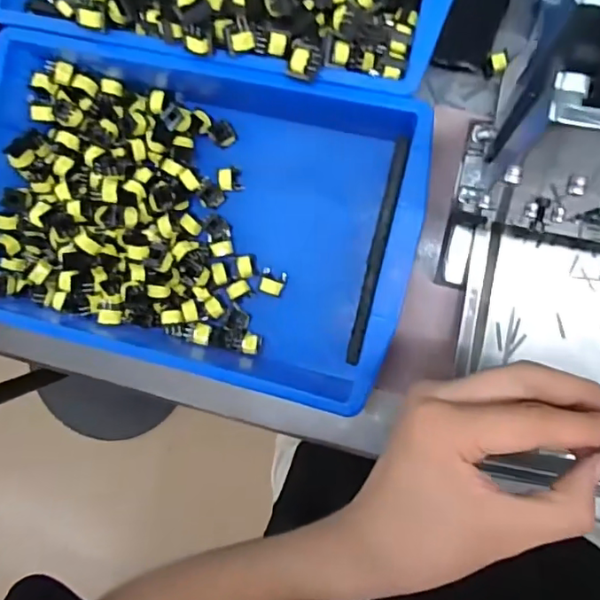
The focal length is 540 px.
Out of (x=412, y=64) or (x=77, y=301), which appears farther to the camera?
(x=77, y=301)

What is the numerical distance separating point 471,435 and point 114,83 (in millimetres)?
424

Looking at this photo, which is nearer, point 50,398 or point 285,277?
point 285,277

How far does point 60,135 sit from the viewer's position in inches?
18.58

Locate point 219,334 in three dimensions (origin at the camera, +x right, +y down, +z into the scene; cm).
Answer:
(-7.0, 2.9, 48.6)

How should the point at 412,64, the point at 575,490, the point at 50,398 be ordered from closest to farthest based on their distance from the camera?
the point at 575,490
the point at 412,64
the point at 50,398

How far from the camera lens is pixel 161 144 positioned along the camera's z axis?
0.469 meters

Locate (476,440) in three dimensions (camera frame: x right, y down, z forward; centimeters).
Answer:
(7.7, 6.0, 23.5)

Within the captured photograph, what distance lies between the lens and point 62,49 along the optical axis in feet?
1.497

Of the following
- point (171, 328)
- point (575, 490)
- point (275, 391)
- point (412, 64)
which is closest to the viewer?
point (575, 490)

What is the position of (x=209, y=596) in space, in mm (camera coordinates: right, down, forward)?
(-53, 177, 334)

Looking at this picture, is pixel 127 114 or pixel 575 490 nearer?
pixel 575 490

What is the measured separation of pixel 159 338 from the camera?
0.472 meters

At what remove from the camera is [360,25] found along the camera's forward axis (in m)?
0.365

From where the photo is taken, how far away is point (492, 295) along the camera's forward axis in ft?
1.455

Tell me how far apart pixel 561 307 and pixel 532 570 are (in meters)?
0.197

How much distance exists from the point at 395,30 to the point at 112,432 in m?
1.182

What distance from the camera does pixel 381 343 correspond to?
15.26 inches

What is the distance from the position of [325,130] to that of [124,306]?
22.8 centimetres

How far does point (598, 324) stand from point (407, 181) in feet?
0.660

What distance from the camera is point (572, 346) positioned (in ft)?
1.429

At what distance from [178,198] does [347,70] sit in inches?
7.55

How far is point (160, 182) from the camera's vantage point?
1.601 feet
